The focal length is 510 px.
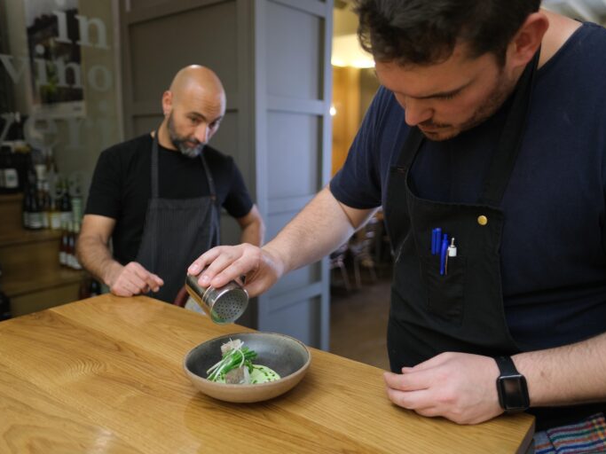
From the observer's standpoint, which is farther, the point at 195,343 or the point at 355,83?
the point at 355,83

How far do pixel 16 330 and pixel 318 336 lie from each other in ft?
7.90

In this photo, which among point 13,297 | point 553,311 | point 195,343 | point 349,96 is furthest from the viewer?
point 349,96

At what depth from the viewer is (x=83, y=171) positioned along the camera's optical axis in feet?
11.6

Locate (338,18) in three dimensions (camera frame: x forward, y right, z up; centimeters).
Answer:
(727, 51, 299)

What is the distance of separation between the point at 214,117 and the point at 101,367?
1418mm

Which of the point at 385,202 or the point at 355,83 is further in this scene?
the point at 355,83

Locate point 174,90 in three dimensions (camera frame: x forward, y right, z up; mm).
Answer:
(2301, -587, 621)

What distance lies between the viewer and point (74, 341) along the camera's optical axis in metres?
1.26

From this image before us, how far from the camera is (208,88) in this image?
2227mm

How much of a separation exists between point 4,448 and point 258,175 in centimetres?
217

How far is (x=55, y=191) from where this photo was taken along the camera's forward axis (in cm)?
349

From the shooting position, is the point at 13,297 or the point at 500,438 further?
the point at 13,297

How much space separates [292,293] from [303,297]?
11cm

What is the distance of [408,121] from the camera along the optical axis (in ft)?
3.29

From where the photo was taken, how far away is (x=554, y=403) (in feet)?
2.92

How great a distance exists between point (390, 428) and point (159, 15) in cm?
305

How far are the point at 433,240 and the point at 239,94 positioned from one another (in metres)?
2.04

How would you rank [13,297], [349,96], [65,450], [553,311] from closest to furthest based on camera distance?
[65,450], [553,311], [13,297], [349,96]

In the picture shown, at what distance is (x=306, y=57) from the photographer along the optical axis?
3140mm

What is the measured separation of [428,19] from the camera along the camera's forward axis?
2.58ft

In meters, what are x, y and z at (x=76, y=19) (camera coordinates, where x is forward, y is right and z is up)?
(3.36, -1.51, 1.38)

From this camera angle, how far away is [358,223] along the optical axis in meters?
1.53
